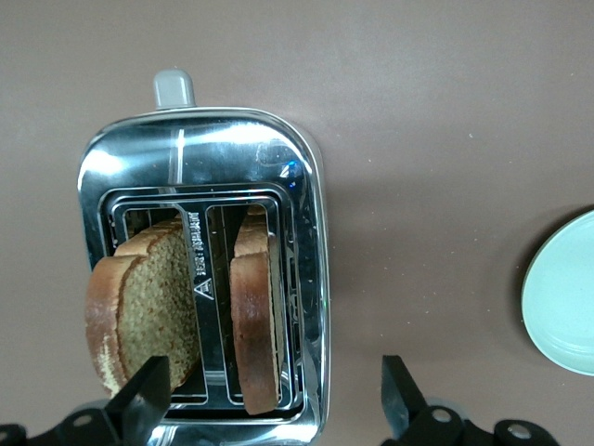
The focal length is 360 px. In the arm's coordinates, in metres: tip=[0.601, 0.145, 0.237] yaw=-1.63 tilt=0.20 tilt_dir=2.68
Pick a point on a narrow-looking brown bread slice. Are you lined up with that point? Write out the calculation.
Narrow-looking brown bread slice: at (252, 316)
Going straight down, the gripper lands at: (291, 300)
Offset right in the picture: about -0.016 m
Offset up in the picture: about 0.010 m (measured in the arm's xy plane; from this camera angle, the point appears below the landing spot)
Picture right, in the arm's axes = (cos(yaw), sin(yaw)) = (cos(-1.63), sin(-1.63)) = (-0.059, -0.998)
Picture up, in the arm's axes = (-sin(yaw), cos(yaw)) = (0.998, -0.059)
Move = offset right * picture right + offset up * picture up = -0.016 * (-0.059, -0.998) + 0.010 * (0.998, -0.059) = (0.011, 0.015) m
Goal = tip + move = (0.601, 0.145) + (0.011, 0.015) = (0.612, 0.160) m
Length of the move = sqrt(0.011^2 + 0.015^2) = 0.019 m
Lined up (within 0.02 m)? 0.019 < 0.02, so yes
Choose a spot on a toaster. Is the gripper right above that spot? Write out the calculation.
Toaster: at (195, 163)
Going straight down, the gripper lands at: (291, 300)
Offset right in the picture: about -0.053 m
Offset up in the picture: about 0.085 m
Picture right, in the arm's axes = (cos(yaw), sin(yaw)) = (cos(-1.63), sin(-1.63)) = (-0.059, -0.998)
Picture up, in the arm's axes = (-sin(yaw), cos(yaw)) = (0.998, -0.059)
Move = offset right * picture right + offset up * picture up = -0.053 * (-0.059, -0.998) + 0.085 * (0.998, -0.059) = (0.088, 0.048) m
Goal = tip + move = (0.601, 0.145) + (0.088, 0.048) = (0.689, 0.193) m
Length of the move = sqrt(0.088^2 + 0.048^2) = 0.100 m
Lined up (within 0.02 m)? 0.100 >= 0.02, so no
